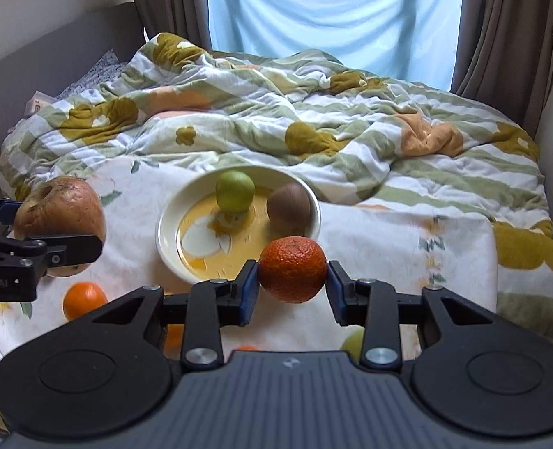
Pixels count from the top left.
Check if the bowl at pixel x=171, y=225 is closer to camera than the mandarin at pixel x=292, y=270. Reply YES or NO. NO.
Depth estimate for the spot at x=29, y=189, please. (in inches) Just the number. 32.0
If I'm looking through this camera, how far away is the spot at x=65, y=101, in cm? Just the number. 92.8
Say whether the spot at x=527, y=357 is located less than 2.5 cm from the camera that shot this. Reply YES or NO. NO.
